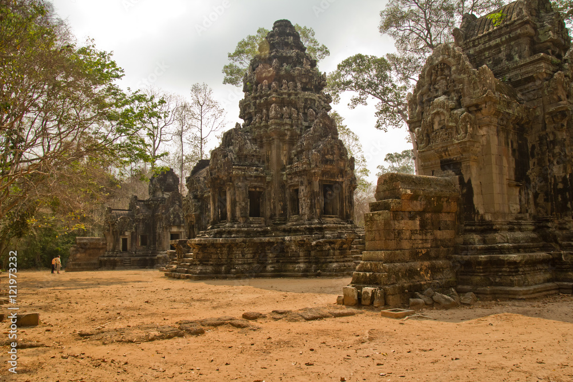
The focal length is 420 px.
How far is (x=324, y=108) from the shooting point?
62.7 feet

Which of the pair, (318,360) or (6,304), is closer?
(318,360)

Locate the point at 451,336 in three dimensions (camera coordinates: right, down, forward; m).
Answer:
(2.01, 1.77, 5.07)

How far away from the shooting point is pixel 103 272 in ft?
76.9

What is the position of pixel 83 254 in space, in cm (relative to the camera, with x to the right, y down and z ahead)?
(-1308, 411, 2692)

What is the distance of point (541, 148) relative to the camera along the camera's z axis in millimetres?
8938

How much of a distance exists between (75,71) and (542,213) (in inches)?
532

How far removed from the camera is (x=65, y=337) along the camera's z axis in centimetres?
539

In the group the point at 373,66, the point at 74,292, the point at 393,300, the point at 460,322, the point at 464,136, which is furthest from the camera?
the point at 373,66

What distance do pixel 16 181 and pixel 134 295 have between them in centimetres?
510

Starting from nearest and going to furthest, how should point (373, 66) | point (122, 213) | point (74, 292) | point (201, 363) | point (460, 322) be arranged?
point (201, 363), point (460, 322), point (74, 292), point (373, 66), point (122, 213)

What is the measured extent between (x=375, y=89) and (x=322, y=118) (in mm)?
6994

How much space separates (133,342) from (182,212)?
23.3 m

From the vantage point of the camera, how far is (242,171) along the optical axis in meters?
17.1

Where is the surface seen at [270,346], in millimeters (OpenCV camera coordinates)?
(-191, 1821, 4871)

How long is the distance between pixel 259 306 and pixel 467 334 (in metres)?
4.04

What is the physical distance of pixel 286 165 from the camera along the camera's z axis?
57.8 feet

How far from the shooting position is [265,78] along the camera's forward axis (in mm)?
19031

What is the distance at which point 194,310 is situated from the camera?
25.3 feet

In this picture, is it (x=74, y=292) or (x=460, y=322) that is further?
(x=74, y=292)

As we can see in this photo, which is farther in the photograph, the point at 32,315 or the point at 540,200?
the point at 540,200

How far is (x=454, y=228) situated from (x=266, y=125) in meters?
11.3

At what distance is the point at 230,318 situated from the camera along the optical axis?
6301mm
